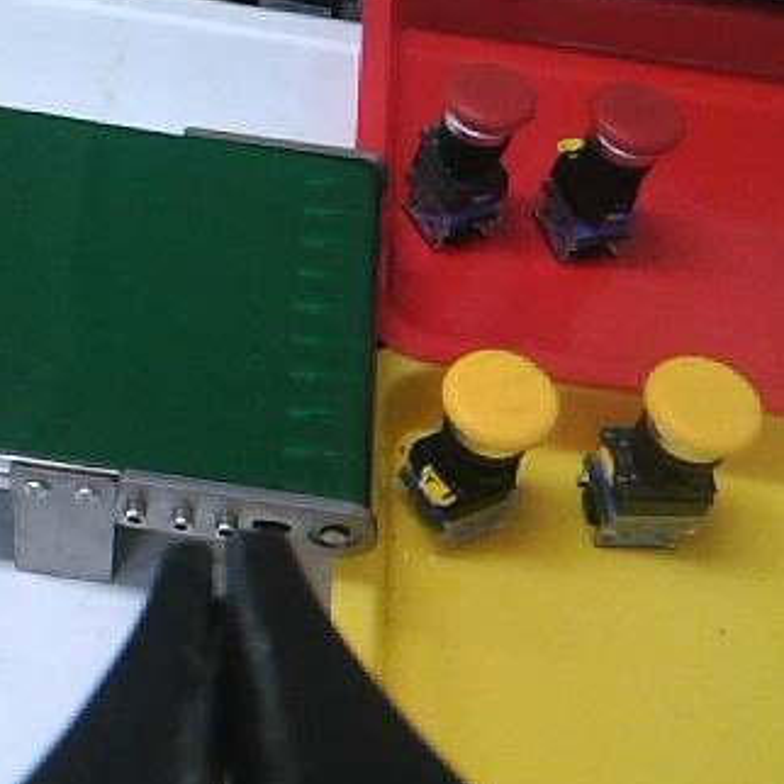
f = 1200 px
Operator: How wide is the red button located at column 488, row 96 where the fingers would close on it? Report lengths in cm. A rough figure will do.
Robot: 3
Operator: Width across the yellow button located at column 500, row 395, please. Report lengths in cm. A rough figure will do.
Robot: 4
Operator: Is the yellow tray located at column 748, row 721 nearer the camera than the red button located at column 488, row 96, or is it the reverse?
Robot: yellow tray
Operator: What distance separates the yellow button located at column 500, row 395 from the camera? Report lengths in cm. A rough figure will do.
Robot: 38
